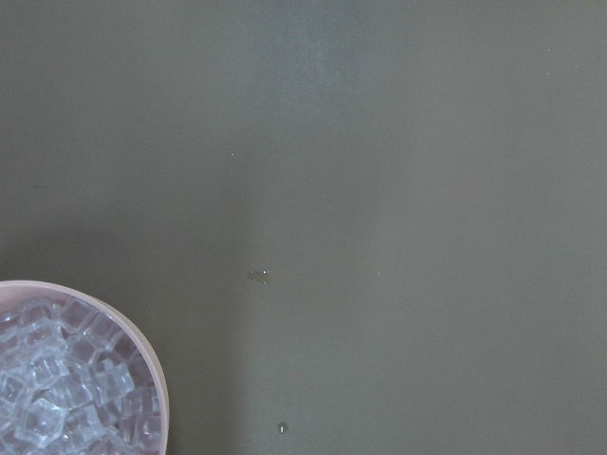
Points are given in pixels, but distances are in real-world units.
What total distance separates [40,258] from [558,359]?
482 millimetres

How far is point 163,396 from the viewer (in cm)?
29.8

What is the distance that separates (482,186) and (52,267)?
40.3cm

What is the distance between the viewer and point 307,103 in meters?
0.419

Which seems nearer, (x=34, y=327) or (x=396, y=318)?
(x=34, y=327)

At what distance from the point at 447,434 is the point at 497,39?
0.382 m

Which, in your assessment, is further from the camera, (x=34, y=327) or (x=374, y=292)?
(x=374, y=292)

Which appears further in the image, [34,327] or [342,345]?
[342,345]

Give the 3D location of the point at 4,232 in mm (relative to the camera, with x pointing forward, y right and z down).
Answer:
(394, -271, 6)

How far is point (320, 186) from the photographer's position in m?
0.412

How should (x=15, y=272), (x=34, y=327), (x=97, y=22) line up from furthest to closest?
(x=97, y=22) → (x=15, y=272) → (x=34, y=327)

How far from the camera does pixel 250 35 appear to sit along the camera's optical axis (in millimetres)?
423

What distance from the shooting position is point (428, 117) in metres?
0.424

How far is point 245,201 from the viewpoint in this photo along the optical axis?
1.335 feet

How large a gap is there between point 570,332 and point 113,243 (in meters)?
0.431

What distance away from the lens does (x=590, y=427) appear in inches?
15.82

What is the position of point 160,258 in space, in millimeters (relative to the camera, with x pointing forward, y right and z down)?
(398, -130, 29)

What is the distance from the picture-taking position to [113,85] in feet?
1.351

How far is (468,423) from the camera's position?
1.301 ft

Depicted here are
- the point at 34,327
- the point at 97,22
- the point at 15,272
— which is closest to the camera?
the point at 34,327

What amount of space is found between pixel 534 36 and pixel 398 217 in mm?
232

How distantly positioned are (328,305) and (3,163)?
325mm

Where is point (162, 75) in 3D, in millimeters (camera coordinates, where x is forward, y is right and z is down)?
(415, -134, -143)
